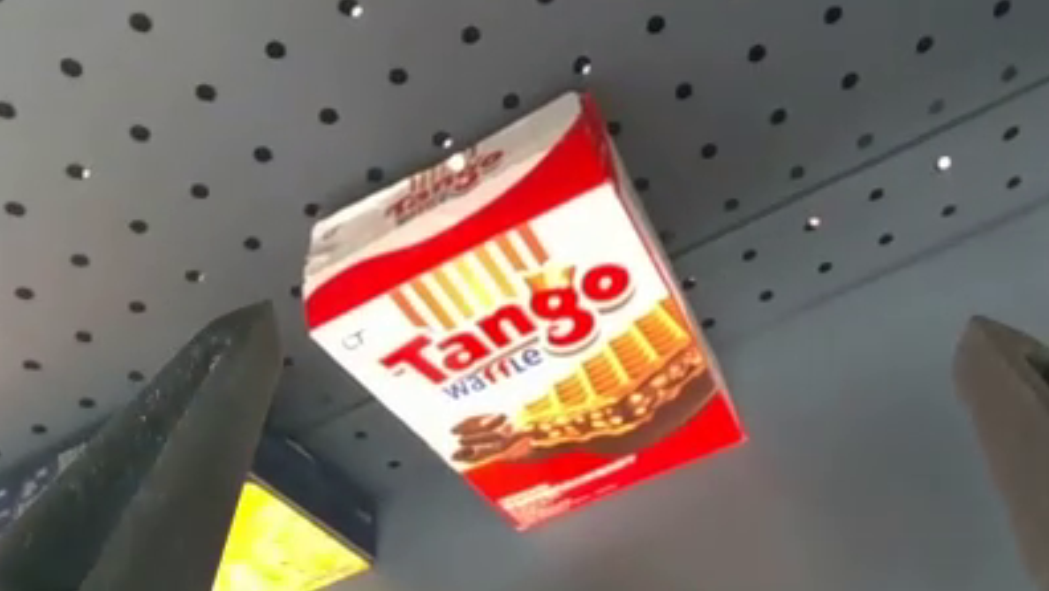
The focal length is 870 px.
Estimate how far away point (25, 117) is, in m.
0.25
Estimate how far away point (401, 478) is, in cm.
38.9
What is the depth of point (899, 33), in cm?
27.4
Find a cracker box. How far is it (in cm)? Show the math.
Position in the image: (499, 314)
Opposite edges: (375, 396), (666, 261)
Apparent size = √((666 − 375)² + (396 − 261)²) = 321 px
Physical size ≈ 10.0 cm
Depth = focal length × physical size / apparent size = 870 × 10.0 / 321 = 27.1 cm
